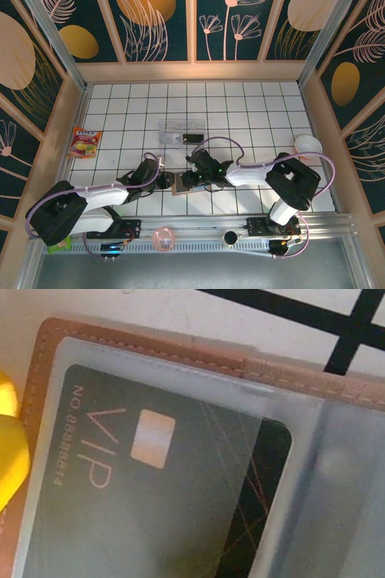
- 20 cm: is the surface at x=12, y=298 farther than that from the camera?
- No.
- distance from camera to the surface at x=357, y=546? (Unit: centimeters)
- 8.6 cm.
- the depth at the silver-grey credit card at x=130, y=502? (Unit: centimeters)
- 10.9 cm.
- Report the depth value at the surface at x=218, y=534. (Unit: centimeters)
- 10.0 cm.
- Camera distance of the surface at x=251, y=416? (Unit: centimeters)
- 9.7 cm.
